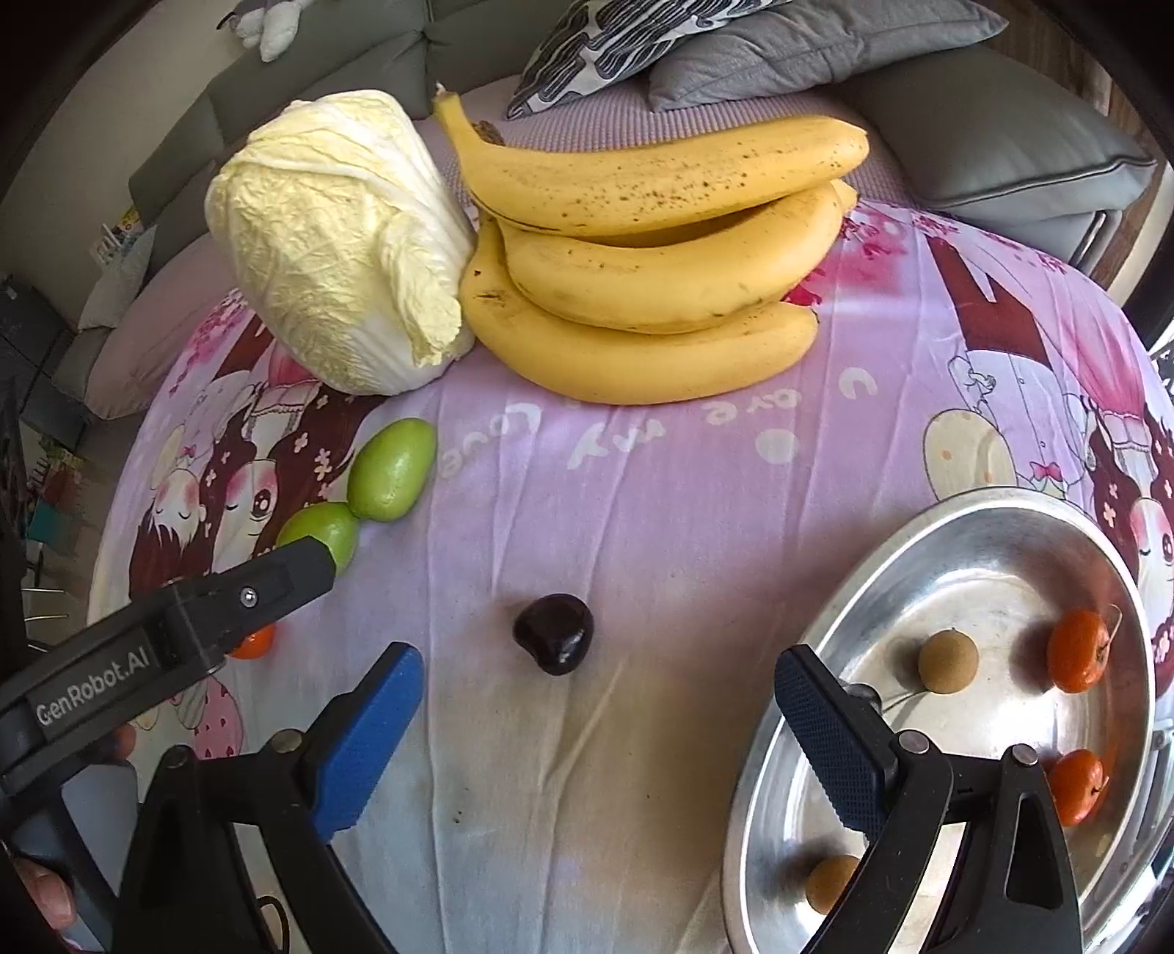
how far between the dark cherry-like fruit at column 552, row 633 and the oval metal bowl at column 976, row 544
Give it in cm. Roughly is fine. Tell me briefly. Around 18 cm.
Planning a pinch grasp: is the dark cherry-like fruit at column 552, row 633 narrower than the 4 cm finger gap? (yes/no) yes
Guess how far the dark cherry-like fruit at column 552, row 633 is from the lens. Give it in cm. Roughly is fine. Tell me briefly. Maybe 16 cm.
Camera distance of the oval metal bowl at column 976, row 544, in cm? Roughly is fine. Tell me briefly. 14 cm, roughly.
